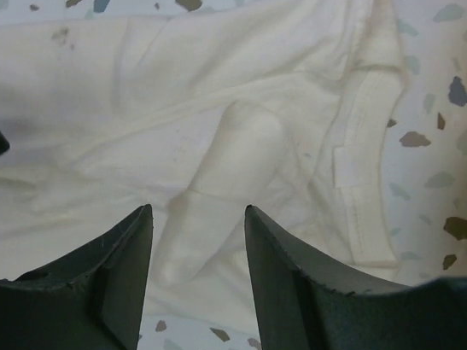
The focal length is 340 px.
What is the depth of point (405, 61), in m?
0.242
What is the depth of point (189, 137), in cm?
25.6
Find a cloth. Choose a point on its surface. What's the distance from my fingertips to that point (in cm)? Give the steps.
Where the fingertips would meet: pixel (197, 214), depth ≈ 14.9 cm
Cloth: pixel (200, 117), depth ≈ 25.5 cm
Forward = object depth - fingertip depth = 25.5 - 14.9 = 10.6 cm
Right of the fingertips ≈ 0.1 cm
Down from the fingertips ≈ -6.1 cm
Distance = √(forward² + right² + down²) = √(10.6² + 0.1² + (-6.1)²) = 12.2 cm
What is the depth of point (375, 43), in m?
0.243
